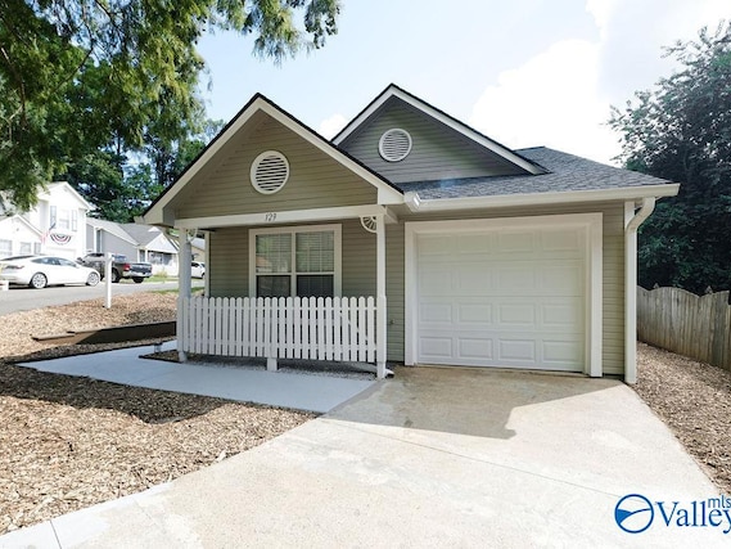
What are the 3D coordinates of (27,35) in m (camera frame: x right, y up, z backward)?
(-4.20, 2.97, -4.83)

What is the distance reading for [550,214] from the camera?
609 cm

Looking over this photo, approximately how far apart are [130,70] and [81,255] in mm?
28949

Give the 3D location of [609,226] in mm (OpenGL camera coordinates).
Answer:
(3623, 707, -5930)

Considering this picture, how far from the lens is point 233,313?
6.36 metres

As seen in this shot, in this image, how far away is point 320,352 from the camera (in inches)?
235

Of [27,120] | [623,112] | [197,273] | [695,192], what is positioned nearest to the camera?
[27,120]

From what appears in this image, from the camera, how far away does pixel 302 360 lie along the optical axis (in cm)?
677

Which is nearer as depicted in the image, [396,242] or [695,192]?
[396,242]

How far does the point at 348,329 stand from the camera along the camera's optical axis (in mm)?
5961

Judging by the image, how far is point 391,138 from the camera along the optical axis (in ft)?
26.0

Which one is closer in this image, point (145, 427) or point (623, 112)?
point (145, 427)

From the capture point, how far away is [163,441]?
3451 mm

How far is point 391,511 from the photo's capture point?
246cm

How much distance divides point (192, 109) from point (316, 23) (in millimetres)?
2264

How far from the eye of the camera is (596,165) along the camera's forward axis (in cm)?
676

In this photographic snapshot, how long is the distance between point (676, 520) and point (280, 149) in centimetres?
606

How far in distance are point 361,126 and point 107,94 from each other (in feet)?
14.7

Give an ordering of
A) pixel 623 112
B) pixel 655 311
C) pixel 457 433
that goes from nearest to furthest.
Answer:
pixel 457 433 → pixel 655 311 → pixel 623 112

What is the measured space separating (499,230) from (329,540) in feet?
17.4

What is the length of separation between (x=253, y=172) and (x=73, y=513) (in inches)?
198

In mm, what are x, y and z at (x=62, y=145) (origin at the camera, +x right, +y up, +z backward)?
(-4178, 1770, -5362)

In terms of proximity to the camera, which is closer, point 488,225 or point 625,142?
point 488,225
